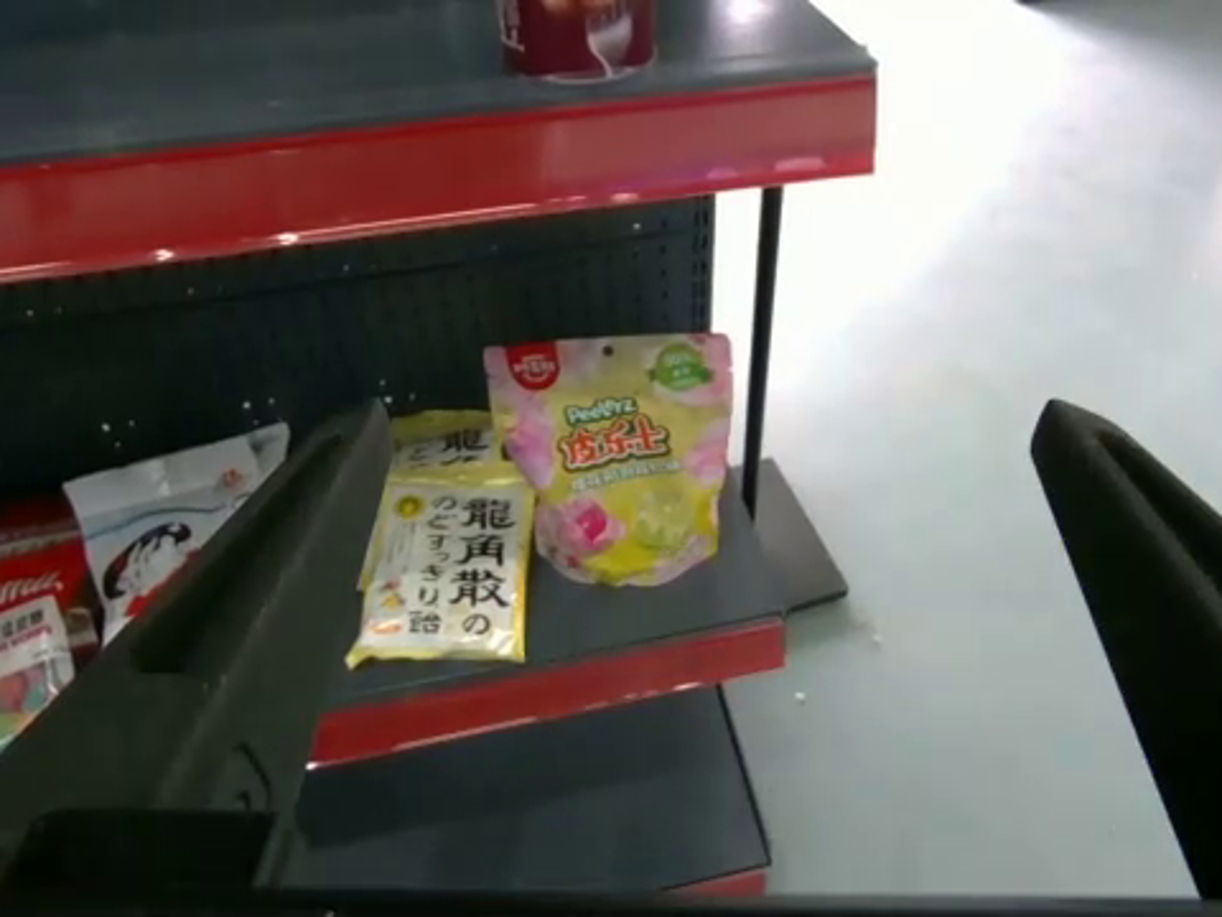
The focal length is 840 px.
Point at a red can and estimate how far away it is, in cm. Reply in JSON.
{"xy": [581, 52], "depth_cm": 33.5}
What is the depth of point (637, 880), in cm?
92.4
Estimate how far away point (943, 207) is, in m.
2.06
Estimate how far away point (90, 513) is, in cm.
67.5
